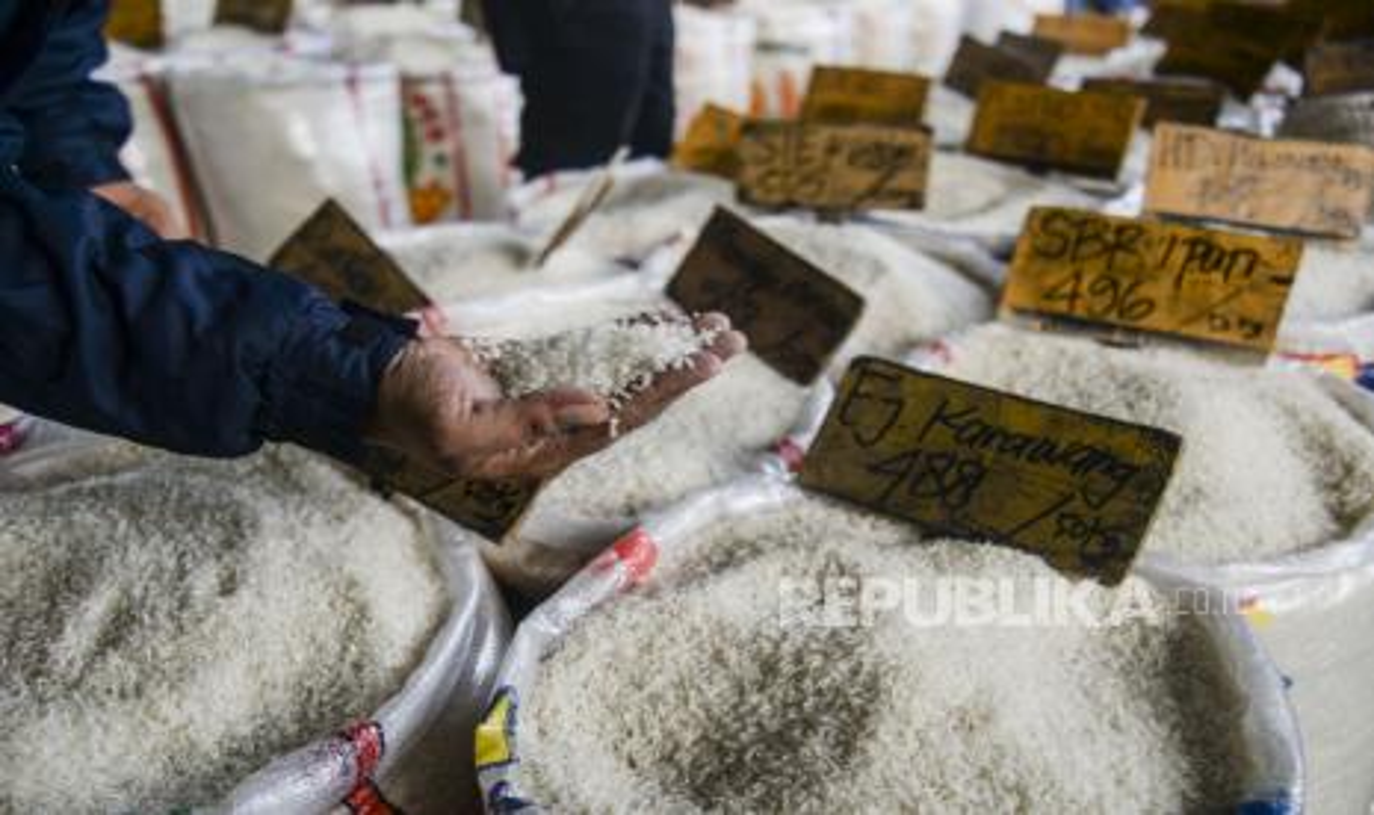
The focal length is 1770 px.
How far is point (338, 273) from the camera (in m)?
1.95
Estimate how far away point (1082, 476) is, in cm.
159.9
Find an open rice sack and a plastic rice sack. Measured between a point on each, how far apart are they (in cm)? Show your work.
Open rice sack: pixel (489, 261), depth ≈ 219.8 cm
Plastic rice sack: pixel (291, 146), depth ≈ 262.7 cm
Difference in the image plane ≈ 40.0 cm
Depth difference = 262.7 − 219.8 = 42.9 cm
Total distance = √(difference in the image plane² + depth difference²) = √(40.0² + 42.9²) = 58.7 cm
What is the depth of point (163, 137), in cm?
268.6
